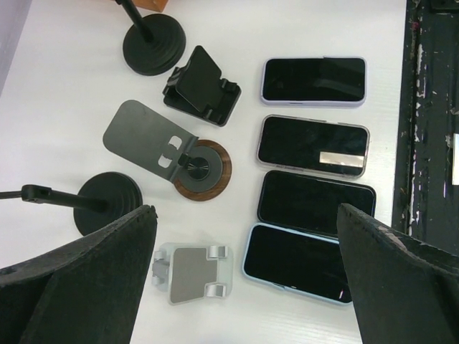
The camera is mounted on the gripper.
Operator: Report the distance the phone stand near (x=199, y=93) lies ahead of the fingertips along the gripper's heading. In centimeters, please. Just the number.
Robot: 27.5
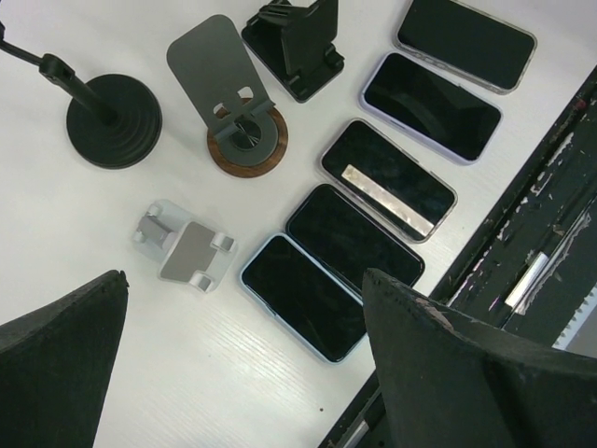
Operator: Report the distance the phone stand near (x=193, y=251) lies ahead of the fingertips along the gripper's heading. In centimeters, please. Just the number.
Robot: 15.4
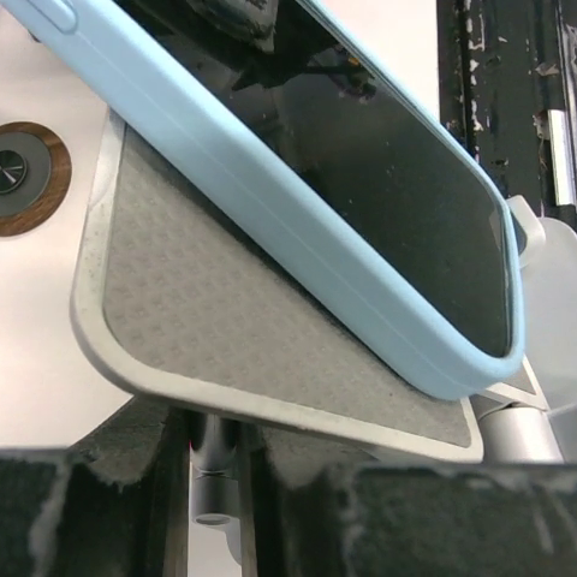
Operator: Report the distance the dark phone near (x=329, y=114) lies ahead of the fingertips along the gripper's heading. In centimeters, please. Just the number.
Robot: 0.7
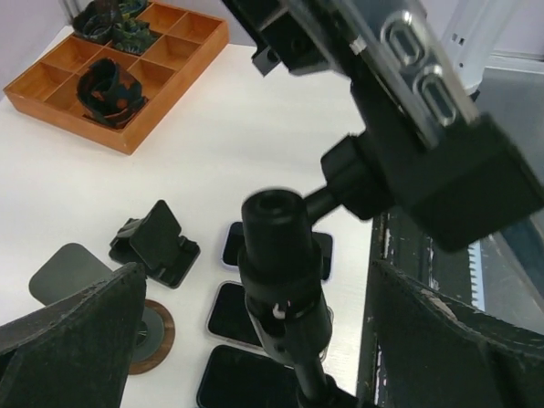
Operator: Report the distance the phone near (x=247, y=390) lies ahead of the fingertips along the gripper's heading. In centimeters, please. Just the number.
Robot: 5.4
